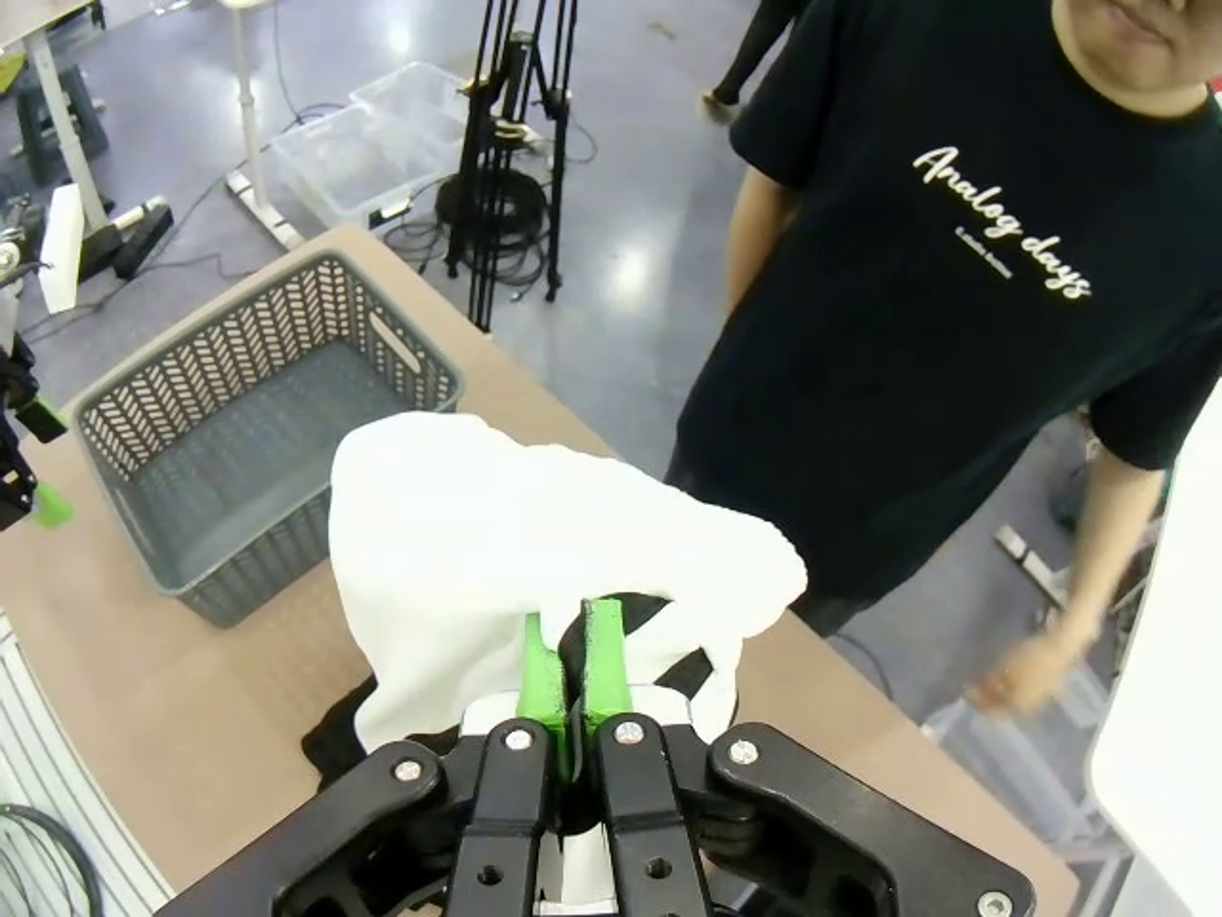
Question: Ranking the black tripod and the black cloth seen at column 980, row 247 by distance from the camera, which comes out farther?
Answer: The black tripod

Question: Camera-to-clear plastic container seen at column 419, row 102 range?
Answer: Roughly 84.6 inches

